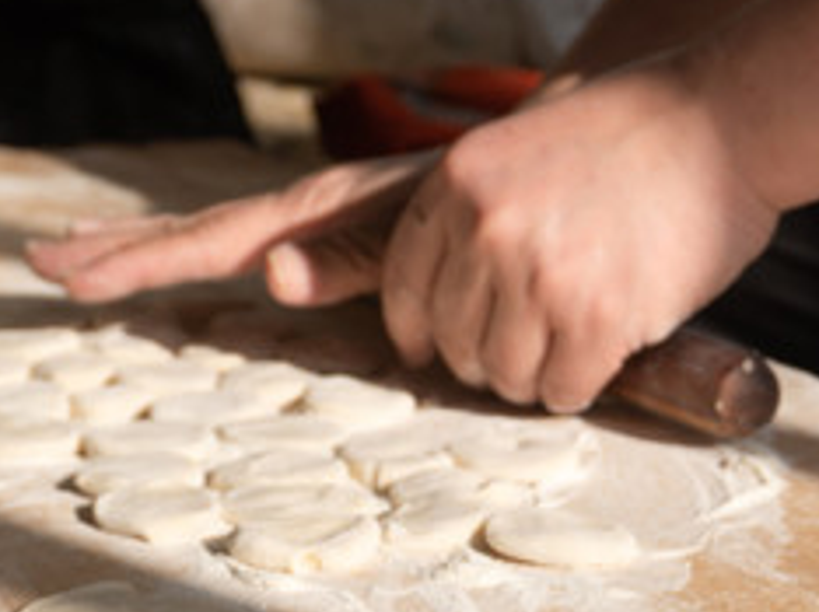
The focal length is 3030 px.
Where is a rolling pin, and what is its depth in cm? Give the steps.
Location: (701, 382)
Edge pixels: (621, 372), (775, 396)
Size in the image = sqrt((775 - 621)**2 + (396 - 372)**2) = 156 px
Real size ~ 5.2 cm
Distance from the camera = focal length * real size / size in the image = 3030 * 5.2 / 156 = 101.0 cm
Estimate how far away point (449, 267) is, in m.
1.01
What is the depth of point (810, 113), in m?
0.96
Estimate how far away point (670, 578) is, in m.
0.92
